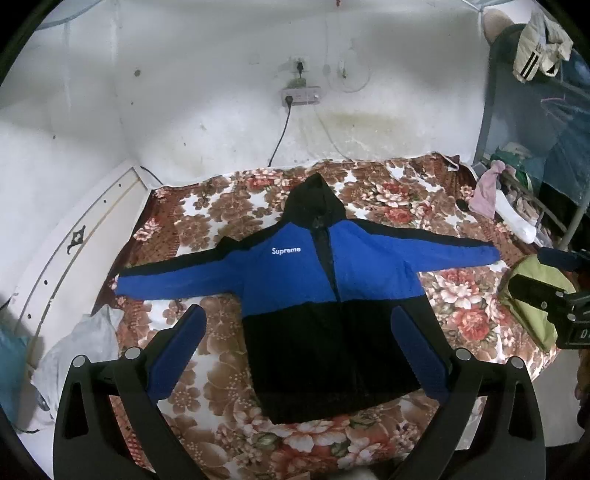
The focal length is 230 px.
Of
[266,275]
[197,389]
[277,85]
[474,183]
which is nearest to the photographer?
[197,389]

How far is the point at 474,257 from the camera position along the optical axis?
2.284 ft

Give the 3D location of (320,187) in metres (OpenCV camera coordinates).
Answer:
(0.100, -0.253, 0.996)

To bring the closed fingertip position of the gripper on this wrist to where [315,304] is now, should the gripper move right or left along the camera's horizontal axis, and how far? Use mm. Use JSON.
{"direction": "right", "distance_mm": 46}

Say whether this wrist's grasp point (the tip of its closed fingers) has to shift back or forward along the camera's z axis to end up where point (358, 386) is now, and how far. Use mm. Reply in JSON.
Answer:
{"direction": "forward", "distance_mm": 282}

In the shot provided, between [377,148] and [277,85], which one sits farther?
[377,148]

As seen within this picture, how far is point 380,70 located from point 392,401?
1.31 meters

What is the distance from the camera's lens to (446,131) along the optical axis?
1.04 meters

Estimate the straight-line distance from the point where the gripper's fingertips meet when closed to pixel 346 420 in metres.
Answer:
0.42

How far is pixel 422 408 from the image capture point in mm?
348

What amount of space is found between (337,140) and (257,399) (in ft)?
3.79

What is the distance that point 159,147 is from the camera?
3.212 ft

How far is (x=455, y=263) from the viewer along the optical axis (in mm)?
687

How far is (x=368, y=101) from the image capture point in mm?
947

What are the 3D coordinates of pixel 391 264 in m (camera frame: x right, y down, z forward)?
(0.304, 0.069, 0.698)

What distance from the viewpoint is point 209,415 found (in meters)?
0.37

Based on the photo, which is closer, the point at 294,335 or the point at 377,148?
the point at 294,335

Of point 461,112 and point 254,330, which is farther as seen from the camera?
point 461,112

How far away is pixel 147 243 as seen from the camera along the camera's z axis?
0.80 metres

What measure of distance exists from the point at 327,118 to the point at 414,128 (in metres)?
0.52

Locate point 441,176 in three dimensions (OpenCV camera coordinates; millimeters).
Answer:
(838, -391, 1093)

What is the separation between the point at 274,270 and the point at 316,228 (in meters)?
0.26

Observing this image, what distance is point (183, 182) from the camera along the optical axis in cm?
112.3

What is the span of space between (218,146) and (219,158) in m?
0.07

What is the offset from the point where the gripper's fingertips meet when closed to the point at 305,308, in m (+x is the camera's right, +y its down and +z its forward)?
(0.017, 0.138, 0.454)

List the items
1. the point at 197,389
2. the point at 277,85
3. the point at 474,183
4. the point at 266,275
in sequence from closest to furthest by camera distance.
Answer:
the point at 197,389 → the point at 266,275 → the point at 277,85 → the point at 474,183

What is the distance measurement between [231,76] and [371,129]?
2.505 feet
